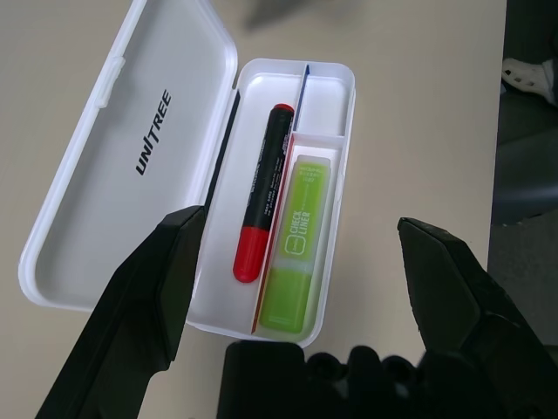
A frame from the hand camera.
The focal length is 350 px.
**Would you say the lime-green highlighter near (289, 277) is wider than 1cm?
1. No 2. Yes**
2. Yes

